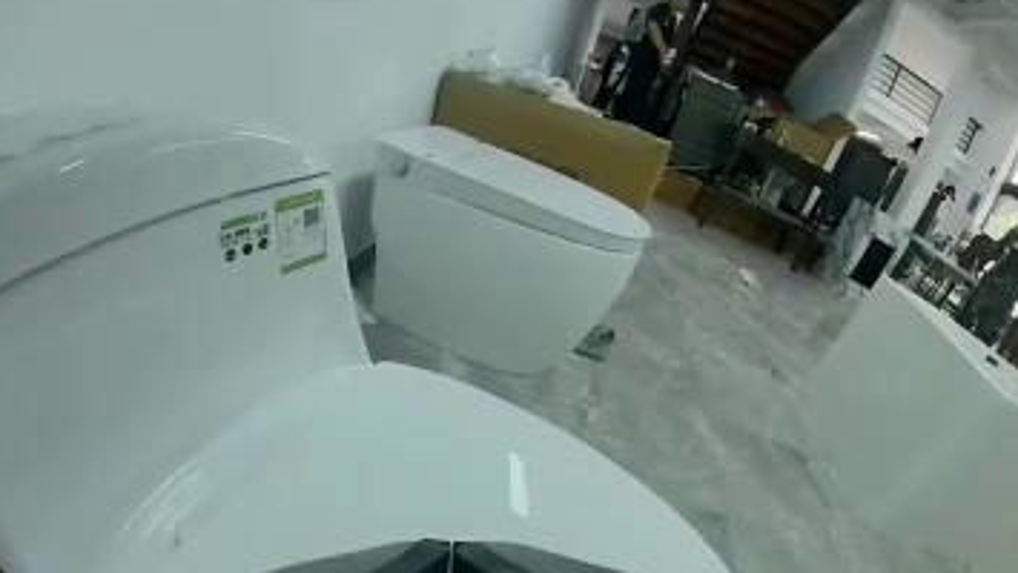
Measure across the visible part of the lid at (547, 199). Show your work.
Physical size ≈ 66.2 cm
Edges: (382, 138), (646, 236)
Size in pixels = √((646 − 382)² + (236 − 138)²) = 282 px
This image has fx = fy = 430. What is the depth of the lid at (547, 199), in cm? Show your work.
Distance from the camera = focal length × physical size ÷ size in pixels = 430 × 66.2 ÷ 282 = 100.9 cm
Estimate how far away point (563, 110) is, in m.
1.340
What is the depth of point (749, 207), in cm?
330.8
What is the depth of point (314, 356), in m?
0.452
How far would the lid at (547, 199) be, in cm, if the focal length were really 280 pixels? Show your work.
Distance from the camera = focal length × physical size ÷ size in pixels = 280 × 66.2 ÷ 282 = 65.7 cm
